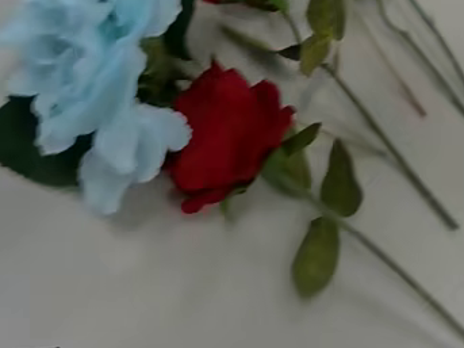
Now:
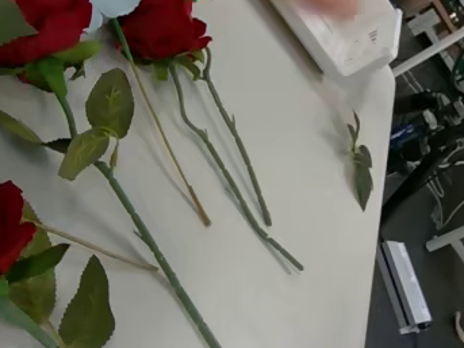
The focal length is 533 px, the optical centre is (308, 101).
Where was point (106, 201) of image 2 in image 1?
[334, 98]
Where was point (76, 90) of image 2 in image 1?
[294, 5]
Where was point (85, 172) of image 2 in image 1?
[315, 73]
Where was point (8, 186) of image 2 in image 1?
[264, 83]
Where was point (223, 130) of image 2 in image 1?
[424, 29]
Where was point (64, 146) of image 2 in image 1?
[294, 53]
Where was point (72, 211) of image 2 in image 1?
[309, 108]
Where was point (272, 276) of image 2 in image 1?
out of view
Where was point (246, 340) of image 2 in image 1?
out of view
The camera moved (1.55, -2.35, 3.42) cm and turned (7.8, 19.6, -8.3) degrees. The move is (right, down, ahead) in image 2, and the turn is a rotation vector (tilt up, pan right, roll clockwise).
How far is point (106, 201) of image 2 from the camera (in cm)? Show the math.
Match in image 1: (334, 98)
Lens distortion: small
Corrected for the turn = (334, 98) rotated by (-7.8, -19.6, 8.3) degrees = (141, 163)
Parallax in y = 163 - 201 = -38 px
Pixels from centre = 163 - 101 = 62 px
Depth = (focal length × move down - pixels from centre × move ahead) / parallax = (533 × (-2.35) - 62 × 3.42) / (-38) = (-1252.55 - 212.04) / (-38) = -1464.59 / (-38) = 38.5 cm
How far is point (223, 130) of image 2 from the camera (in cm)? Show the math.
Match in image 1: (424, 29)
Lens distortion: small
Corrected for the turn = (424, 29) rotated by (-7.8, -19.6, 8.3) degrees = (243, 107)
Parallax in y = 107 - 130 = -23 px
Pixels from centre = 107 - 101 = 6 px
Depth = (focal length × move down - pixels from centre × move ahead) / parallax = (533 × (-2.35) - 6 × 3.42) / (-23) = (-1252.55 - 20.52) / (-23) = -1273.07 / (-23) = 55.4 cm
